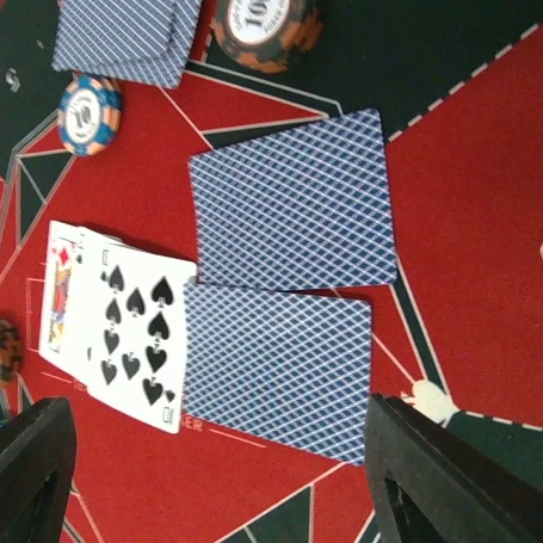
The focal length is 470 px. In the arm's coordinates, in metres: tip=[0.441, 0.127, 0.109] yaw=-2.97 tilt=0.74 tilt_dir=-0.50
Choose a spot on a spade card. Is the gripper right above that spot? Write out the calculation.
Spade card: pixel (135, 309)
Going straight down, the gripper lands at: (363, 351)
Gap right in the image ≈ -0.113 m
Gap up in the image ≈ 0.007 m
Image right, in the arm's axes = (cos(yaw), sin(yaw)) = (cos(-2.97), sin(-2.97)) = (-0.985, -0.171)
Image up, in the arm's axes = (-sin(yaw), cos(yaw)) = (0.171, -0.985)
Move = gap right × image right + gap up × image up = -0.113 × (-0.985, -0.171) + 0.007 × (0.171, -0.985) = (0.113, 0.012) m
New position = tip + move = (0.441, 0.127) + (0.113, 0.012) = (0.554, 0.139) m
Distance to move = √(0.113² + 0.012²) = 0.114 m
Lined up (within 0.02 m)? 0.114 ≥ 0.02, so no
